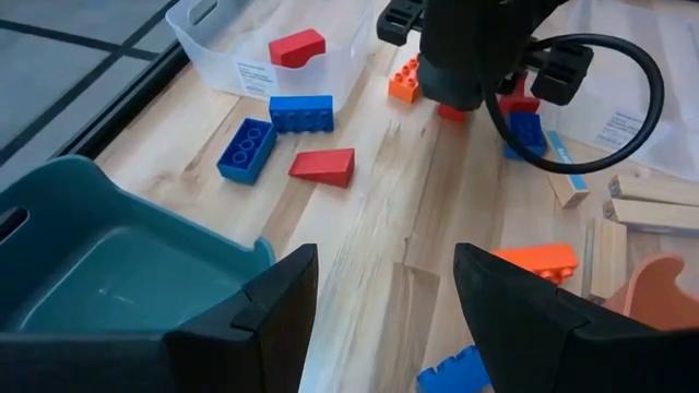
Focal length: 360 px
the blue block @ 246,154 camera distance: 33.4 cm
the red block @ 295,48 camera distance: 39.8 cm
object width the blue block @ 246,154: 3.8 cm
